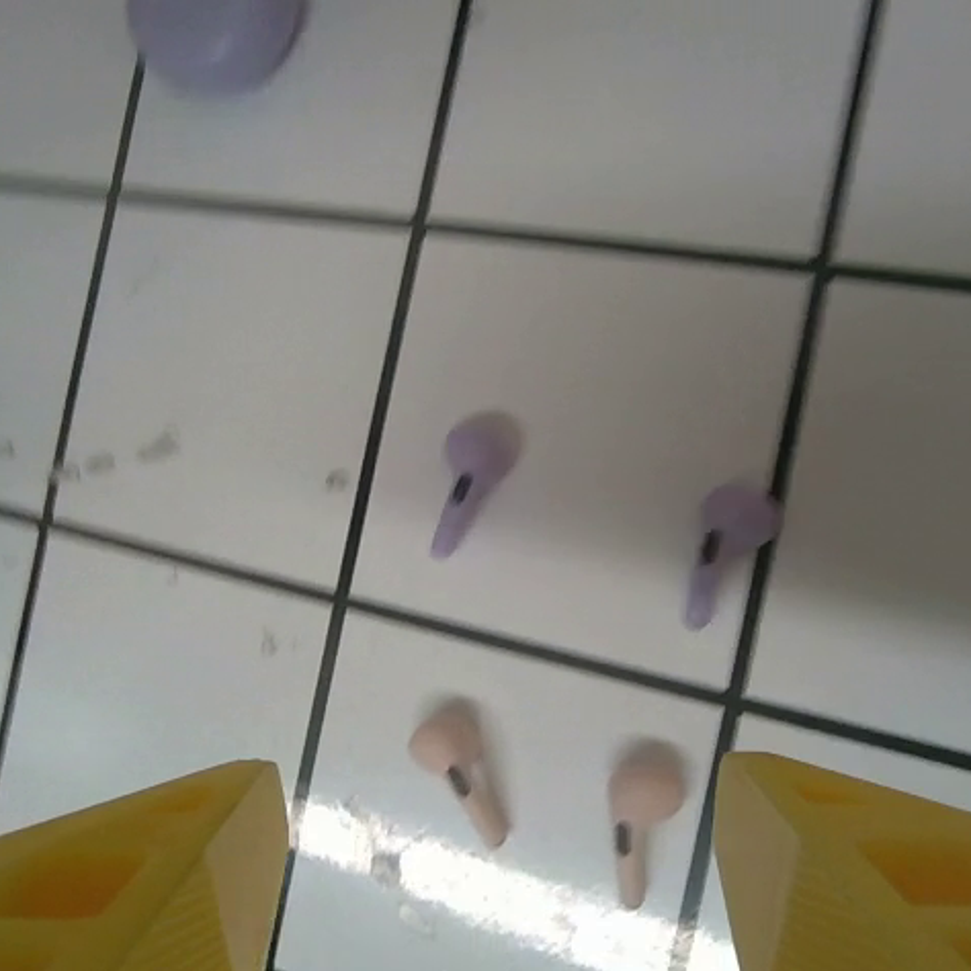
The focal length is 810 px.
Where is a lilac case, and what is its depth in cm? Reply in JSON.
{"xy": [218, 31], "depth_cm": 21.1}
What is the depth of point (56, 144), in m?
0.248
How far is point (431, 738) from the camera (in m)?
0.196
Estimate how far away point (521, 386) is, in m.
0.200
